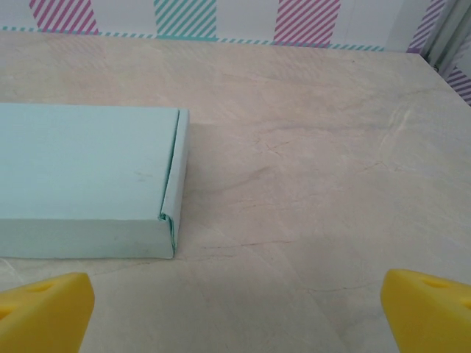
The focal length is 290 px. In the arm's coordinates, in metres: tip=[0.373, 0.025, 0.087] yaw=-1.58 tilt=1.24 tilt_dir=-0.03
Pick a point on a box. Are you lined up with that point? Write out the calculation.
Box: at (92, 176)
Spot straight below the gripper: (226, 350)
Error right in the image ≈ -0.081 m
Error up in the image ≈ 0.077 m
Image right, in the arm's axes = (cos(yaw), sin(yaw)) = (cos(-1.58), sin(-1.58)) = (-0.009, -1.000)
Image up, in the arm's axes = (-sin(yaw), cos(yaw)) = (1.000, -0.009)
Move = error right × image right + error up × image up = -0.081 × (-0.009, -1.000) + 0.077 × (1.000, -0.009) = (0.078, 0.080) m
Target = tip + move = (0.373, 0.025) + (0.078, 0.080) = (0.451, 0.105) m
Length of the move = √(0.078² + 0.080²) = 0.112 m
Lined up (within 0.02 m)? 0.112 ≥ 0.02, so no
